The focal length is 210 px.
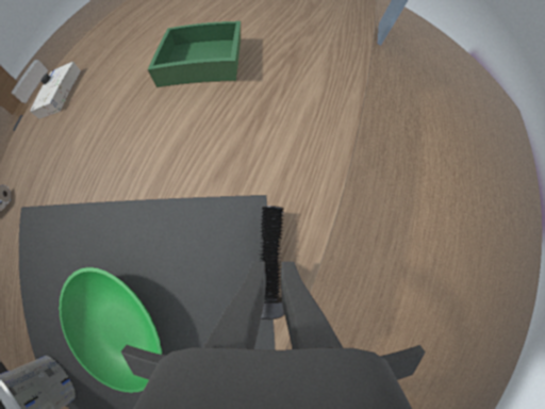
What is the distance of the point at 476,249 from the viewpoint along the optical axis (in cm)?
119.9

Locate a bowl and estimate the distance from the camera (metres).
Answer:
[105, 326], 0.152 metres

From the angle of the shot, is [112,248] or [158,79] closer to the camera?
[112,248]

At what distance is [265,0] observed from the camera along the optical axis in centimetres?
28.1

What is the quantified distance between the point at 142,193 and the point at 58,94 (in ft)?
0.854

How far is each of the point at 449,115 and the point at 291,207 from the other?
7.525ft

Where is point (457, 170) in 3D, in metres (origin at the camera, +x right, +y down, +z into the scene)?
(1.554, -0.282, 1.323)

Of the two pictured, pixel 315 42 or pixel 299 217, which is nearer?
pixel 299 217

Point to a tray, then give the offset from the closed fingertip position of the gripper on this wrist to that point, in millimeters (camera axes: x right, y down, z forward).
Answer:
[197,48], offset (-105, -270, 77)

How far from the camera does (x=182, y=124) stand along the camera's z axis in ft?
0.685

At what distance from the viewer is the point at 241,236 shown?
0.191m

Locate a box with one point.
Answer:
[60, 92]

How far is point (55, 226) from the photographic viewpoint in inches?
6.61

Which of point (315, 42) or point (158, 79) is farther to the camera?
point (315, 42)

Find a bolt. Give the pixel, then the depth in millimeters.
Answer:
[270,260], 168 millimeters

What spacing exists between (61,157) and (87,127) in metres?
0.058

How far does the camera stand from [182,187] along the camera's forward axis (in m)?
0.195

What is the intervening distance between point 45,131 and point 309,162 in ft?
1.340

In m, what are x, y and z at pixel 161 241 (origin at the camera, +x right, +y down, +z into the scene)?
(-0.105, 0.035, 0.182)

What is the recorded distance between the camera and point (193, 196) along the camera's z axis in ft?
0.637

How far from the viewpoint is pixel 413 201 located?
47.52 inches
